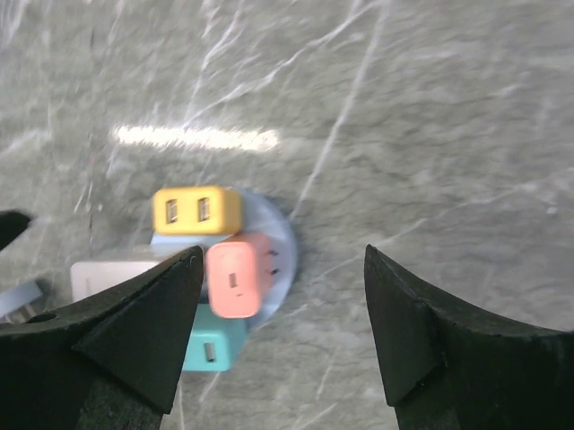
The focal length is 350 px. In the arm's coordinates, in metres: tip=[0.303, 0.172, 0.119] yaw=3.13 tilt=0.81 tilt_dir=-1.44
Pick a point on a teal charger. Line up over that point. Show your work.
Teal charger: at (218, 338)
Spot straight below the gripper: (310, 226)
Offset right in the picture ≈ -0.041 m
Offset up in the picture ≈ -0.053 m
Picture right, in the arm's axes = (cos(yaw), sin(yaw)) = (cos(3.13), sin(3.13)) = (-1.000, 0.012)
Picture up, in the arm's axes = (-sin(yaw), cos(yaw)) = (-0.012, -1.000)
Move = offset right × picture right + offset up × picture up = -0.041 × (-1.000, 0.012) + (-0.053) × (-0.012, -1.000) = (0.042, 0.053) m
New position = tip + move = (0.303, 0.172) + (0.042, 0.053) = (0.345, 0.225) m
Length of the move = √(0.042² + 0.053²) = 0.068 m
Lined up already (within 0.02 m)? 0.068 ≥ 0.02, so no
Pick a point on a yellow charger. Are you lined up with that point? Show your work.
Yellow charger: at (186, 210)
Spot straight below the gripper: (310, 226)
Offset right in the picture ≈ -0.058 m
Offset up in the picture ≈ 0.016 m
Picture right, in the arm's axes = (cos(yaw), sin(yaw)) = (cos(3.13), sin(3.13)) = (-1.000, 0.012)
Picture up, in the arm's axes = (-sin(yaw), cos(yaw)) = (-0.012, -1.000)
Move = offset right × picture right + offset up × picture up = -0.058 × (-1.000, 0.012) + 0.016 × (-0.012, -1.000) = (0.058, -0.017) m
New position = tip + move = (0.303, 0.172) + (0.058, -0.017) = (0.361, 0.155) m
Length of the move = √(0.058² + (-0.017)²) = 0.060 m
Lined up (within 0.02 m)? 0.060 ≥ 0.02, so no
